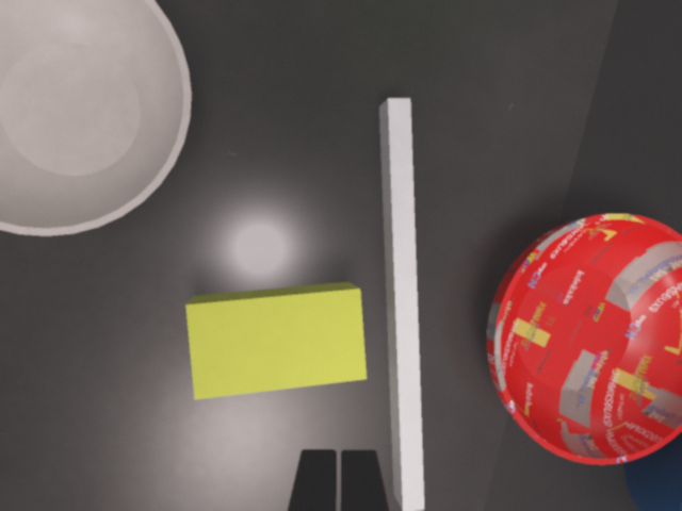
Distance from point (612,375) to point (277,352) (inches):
7.5
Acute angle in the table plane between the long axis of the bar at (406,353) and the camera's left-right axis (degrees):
88
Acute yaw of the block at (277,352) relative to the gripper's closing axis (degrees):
5
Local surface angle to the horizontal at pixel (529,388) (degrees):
31
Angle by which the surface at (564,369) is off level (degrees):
0
